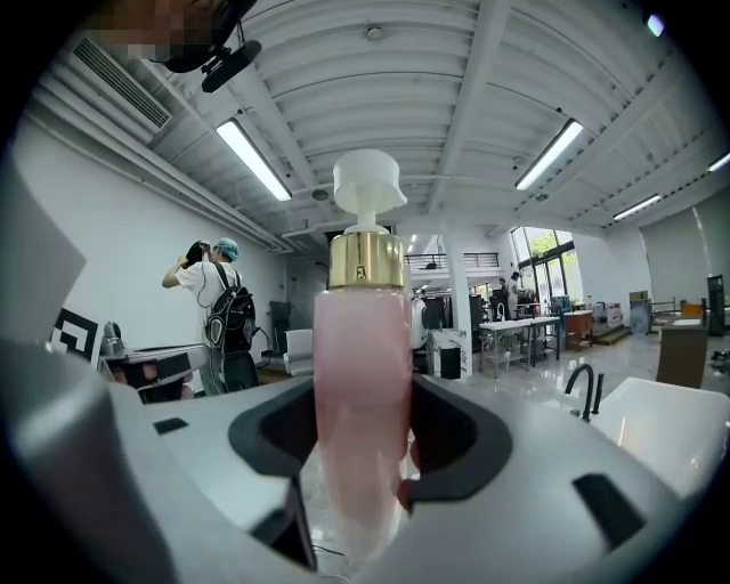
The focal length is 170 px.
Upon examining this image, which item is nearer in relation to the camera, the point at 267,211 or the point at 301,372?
the point at 301,372

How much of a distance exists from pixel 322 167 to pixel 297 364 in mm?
2648

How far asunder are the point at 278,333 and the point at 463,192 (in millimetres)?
4398

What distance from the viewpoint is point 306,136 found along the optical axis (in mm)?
1391

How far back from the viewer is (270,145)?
4.586ft

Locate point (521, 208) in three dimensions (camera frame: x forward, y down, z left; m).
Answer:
(2.581, -1.689, -3.000)

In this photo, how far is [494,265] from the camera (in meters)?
5.005

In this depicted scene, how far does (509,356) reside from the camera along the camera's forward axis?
7.547 feet

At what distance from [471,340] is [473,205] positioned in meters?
2.489

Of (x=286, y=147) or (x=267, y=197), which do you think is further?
(x=267, y=197)

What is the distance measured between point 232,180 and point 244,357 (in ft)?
7.731

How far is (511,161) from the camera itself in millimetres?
1598

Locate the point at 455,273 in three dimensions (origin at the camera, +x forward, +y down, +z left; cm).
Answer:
(268.0, -32.5, -139.6)

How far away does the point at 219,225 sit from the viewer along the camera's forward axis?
218.1 cm

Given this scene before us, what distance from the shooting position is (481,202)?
8.641 feet

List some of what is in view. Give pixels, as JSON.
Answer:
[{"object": "tub", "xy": [674, 427]}, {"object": "bottle", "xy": [363, 400]}]

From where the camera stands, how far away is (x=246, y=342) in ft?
3.522

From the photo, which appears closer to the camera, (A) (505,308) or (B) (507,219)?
(B) (507,219)
